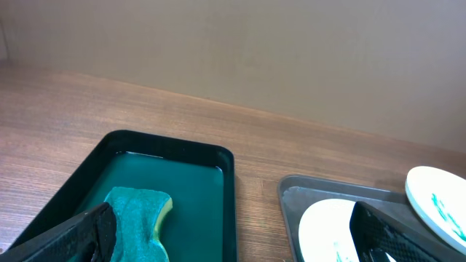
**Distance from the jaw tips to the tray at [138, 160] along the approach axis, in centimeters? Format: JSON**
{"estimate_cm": 22.6}

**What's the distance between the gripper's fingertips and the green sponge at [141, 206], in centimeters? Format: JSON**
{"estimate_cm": 18.8}

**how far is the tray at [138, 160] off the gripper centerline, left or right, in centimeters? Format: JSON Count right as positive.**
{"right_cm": -14.1}

